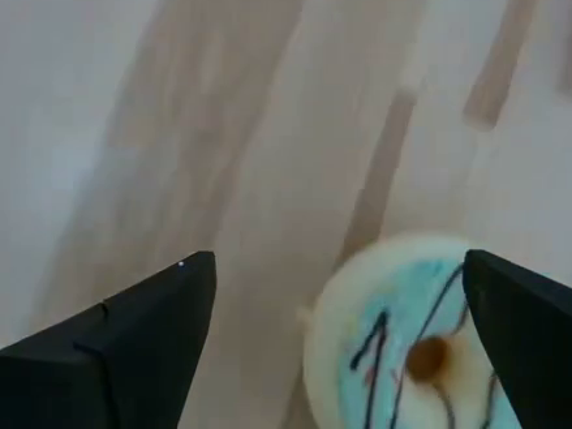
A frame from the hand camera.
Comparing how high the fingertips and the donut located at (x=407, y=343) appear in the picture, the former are higher.
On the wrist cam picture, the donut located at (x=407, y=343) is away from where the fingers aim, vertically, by 0.032 meters down.
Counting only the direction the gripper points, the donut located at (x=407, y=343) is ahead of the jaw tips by 0.012 meters.
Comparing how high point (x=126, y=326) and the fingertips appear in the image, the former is lower.
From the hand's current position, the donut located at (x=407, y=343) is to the right.
